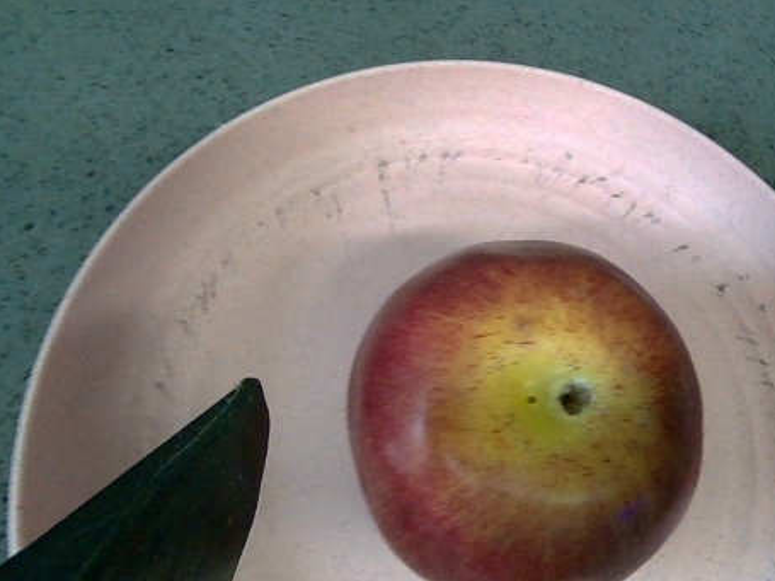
How far forward, along the gripper's axis, is the plate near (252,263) from the tips of the jaws? In centimeters, please. Number only.
10

Straight-line distance, gripper fingertips to the apple? In centimeters, please. Number only.
2

From the jaws, how far left or right is the plate? In centimeters, please. Number only. Count right as positive.
-7

